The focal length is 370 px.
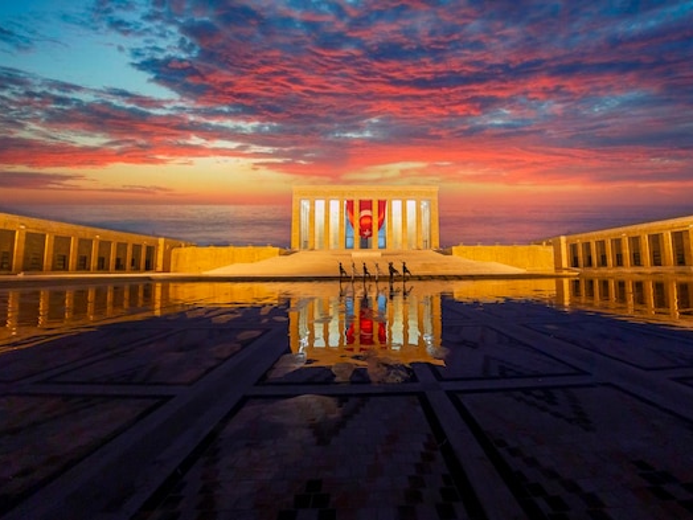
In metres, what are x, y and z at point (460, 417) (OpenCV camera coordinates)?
(1.18, 1.61, 3.71)

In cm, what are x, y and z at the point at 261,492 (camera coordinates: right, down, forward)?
(-58, 161, 259)

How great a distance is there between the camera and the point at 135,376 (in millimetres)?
5382

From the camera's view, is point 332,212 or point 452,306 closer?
point 452,306

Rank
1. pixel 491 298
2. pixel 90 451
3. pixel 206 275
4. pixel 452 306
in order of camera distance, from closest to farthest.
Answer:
pixel 90 451
pixel 452 306
pixel 491 298
pixel 206 275

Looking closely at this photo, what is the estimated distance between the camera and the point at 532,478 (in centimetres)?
263

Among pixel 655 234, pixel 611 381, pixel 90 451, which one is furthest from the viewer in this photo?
pixel 655 234

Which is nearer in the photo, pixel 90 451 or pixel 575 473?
pixel 575 473

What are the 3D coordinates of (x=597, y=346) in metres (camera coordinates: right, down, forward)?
(4.64, 1.59, 6.54)

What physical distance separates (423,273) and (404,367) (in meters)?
30.2

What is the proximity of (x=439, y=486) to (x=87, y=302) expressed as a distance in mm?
17106

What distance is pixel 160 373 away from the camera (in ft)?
18.0

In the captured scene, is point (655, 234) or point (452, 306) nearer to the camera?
point (452, 306)

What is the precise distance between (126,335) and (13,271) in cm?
4096

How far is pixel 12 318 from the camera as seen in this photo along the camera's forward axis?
11241mm

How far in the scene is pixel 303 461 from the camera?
3.02 meters

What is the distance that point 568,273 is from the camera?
36887mm

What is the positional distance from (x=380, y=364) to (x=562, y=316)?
7.01 m

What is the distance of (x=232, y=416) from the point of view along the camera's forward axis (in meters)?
3.95

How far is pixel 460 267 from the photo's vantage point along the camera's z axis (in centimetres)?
3612

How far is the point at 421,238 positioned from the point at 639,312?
52.1 m

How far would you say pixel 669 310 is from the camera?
11019mm

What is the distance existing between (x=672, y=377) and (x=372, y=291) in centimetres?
1531
